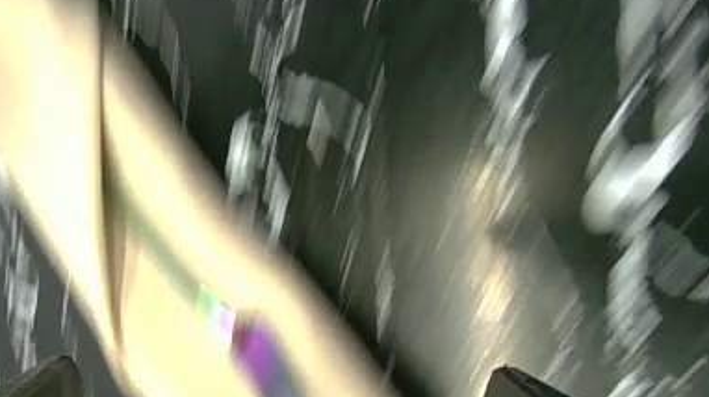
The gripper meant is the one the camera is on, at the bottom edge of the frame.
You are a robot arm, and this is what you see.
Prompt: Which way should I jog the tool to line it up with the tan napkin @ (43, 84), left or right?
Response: My answer: left.

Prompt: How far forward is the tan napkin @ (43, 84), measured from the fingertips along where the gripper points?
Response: 0.164 metres ahead.

